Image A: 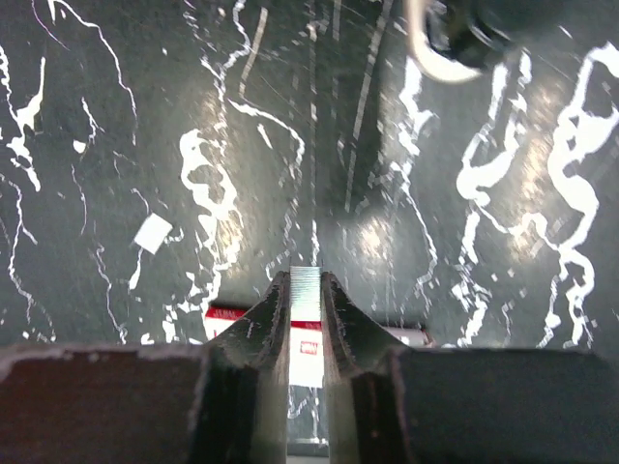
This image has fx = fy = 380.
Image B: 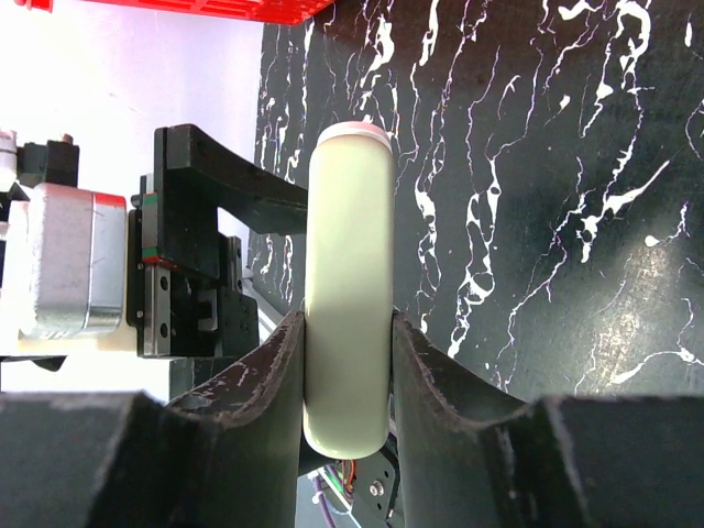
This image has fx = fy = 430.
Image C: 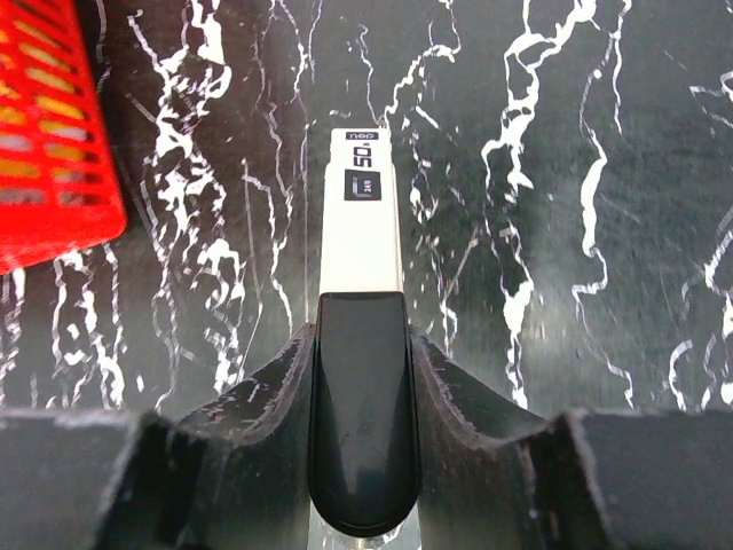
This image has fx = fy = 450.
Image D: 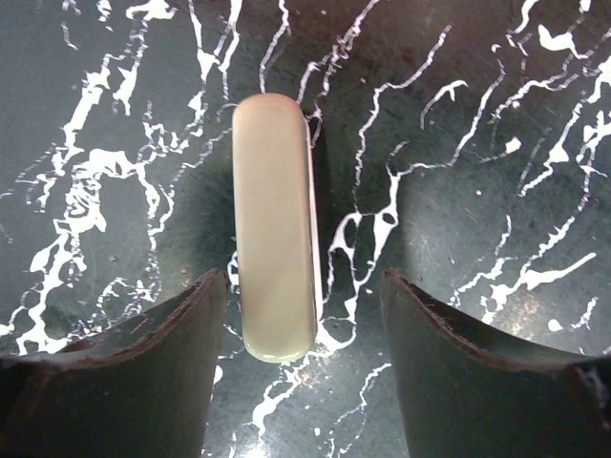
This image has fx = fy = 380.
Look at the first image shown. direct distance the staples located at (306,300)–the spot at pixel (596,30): 16 cm
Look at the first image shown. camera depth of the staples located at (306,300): 15 cm
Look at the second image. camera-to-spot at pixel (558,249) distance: 25 cm
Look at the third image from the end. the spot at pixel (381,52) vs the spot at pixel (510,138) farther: The spot at pixel (381,52)
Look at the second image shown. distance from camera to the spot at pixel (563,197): 25 cm
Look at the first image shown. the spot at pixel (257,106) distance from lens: 17 cm
